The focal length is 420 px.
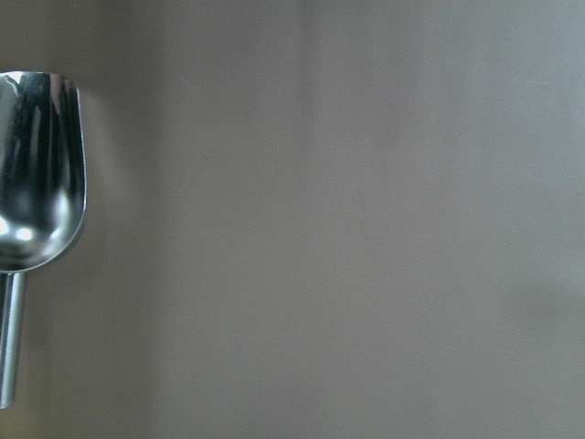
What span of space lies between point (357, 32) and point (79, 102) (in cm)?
22.1

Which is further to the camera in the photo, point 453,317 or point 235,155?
point 453,317

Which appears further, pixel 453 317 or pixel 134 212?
pixel 453 317

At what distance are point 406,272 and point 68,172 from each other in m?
0.280

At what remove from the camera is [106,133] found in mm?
329

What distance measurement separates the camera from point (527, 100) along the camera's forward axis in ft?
1.158

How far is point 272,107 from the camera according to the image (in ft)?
1.106

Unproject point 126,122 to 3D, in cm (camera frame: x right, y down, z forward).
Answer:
(-13.0, -7.5, 32.9)

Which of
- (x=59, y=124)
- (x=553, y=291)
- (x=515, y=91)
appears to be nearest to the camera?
(x=59, y=124)

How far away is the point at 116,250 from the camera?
1.116ft

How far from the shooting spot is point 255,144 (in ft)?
1.113

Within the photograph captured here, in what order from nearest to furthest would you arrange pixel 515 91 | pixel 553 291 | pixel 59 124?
pixel 59 124 < pixel 515 91 < pixel 553 291

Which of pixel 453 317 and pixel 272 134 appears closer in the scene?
pixel 272 134

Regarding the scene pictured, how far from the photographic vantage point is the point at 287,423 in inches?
14.54

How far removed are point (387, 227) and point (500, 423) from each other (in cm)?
21.4

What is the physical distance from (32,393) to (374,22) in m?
0.411

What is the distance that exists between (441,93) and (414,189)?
8.1cm

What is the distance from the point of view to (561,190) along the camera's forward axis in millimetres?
365

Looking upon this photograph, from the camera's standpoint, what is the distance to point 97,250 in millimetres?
339

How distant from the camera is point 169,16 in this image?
32.3cm

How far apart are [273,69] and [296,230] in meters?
0.129

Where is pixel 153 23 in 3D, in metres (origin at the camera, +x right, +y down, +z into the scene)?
(-0.107, -0.149, 0.322)

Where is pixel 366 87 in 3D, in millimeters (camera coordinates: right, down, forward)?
(58, -106, 341)
